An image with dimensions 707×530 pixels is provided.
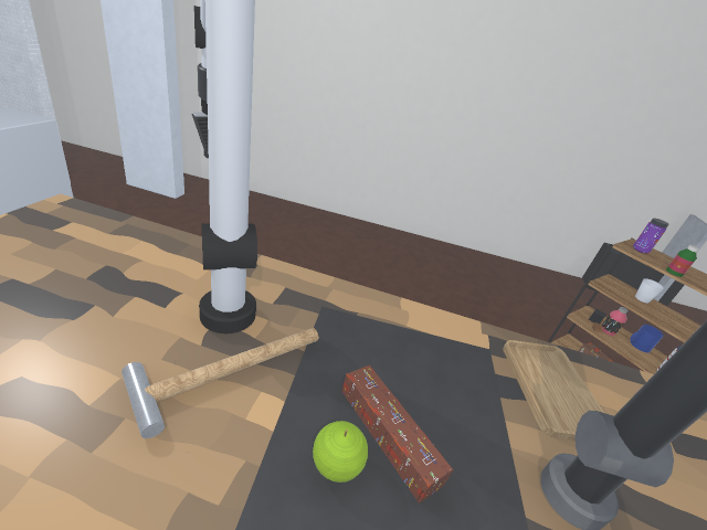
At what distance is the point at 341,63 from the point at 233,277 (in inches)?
93.58

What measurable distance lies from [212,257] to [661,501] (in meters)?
0.74

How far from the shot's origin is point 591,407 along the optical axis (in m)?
0.65

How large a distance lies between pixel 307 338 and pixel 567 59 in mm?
2542

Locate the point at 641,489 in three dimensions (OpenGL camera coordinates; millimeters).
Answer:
(417, -326, -541)

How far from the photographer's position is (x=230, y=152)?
50.0 cm

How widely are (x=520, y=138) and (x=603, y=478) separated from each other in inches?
98.97

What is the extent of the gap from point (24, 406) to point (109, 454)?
0.451 feet

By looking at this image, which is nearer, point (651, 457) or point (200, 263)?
point (651, 457)

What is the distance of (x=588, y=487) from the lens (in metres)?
0.47

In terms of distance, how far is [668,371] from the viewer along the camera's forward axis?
0.38m

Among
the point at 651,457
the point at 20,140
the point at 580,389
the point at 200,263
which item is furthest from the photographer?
the point at 20,140

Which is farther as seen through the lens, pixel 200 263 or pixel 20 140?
pixel 20 140

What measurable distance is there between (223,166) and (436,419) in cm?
48.5

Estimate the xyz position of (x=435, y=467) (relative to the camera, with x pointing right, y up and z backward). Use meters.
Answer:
(0.102, -0.252, -0.464)

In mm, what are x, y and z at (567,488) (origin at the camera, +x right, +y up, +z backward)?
(276, -289, -483)

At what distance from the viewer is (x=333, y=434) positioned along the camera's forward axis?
45.4cm

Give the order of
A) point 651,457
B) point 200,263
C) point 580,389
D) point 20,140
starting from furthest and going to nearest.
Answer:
point 20,140, point 200,263, point 580,389, point 651,457

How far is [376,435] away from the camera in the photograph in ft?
1.71

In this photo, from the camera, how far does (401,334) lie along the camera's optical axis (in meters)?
0.72

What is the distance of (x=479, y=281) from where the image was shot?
261.1 centimetres

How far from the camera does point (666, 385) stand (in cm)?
37.9
